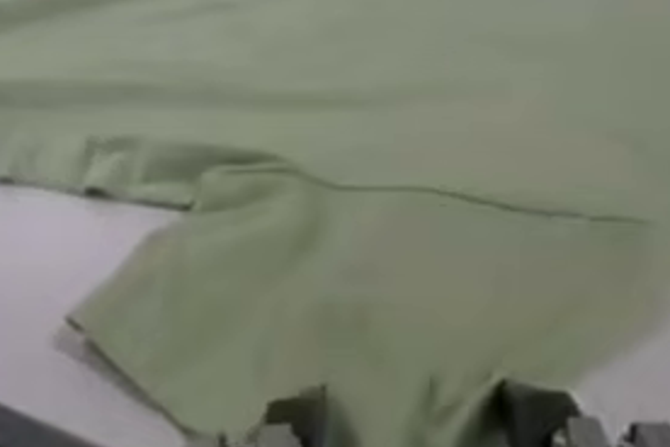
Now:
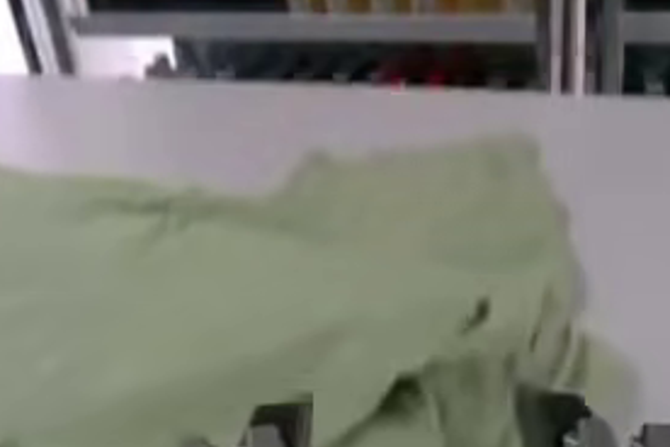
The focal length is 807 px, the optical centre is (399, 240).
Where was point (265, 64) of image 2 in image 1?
out of view
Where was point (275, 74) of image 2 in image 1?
out of view
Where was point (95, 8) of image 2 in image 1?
out of view
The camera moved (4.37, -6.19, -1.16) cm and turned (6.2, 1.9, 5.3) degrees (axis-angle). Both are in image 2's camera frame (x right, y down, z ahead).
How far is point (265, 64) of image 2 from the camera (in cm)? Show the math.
Same point in image 1: out of view, so can't triangulate
Estimated depth ~ 158.5 cm
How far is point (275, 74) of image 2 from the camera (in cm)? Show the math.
Same point in image 1: out of view, so can't triangulate
Estimated depth ~ 152.5 cm
